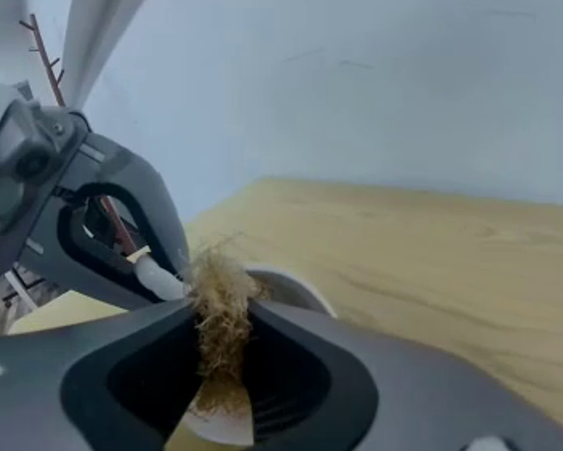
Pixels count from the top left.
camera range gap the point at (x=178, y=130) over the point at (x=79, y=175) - 591 mm
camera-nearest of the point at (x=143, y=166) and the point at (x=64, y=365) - the point at (x=64, y=365)
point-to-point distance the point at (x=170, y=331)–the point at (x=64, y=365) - 36 mm
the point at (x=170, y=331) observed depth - 78 mm
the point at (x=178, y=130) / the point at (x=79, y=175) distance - 688 mm
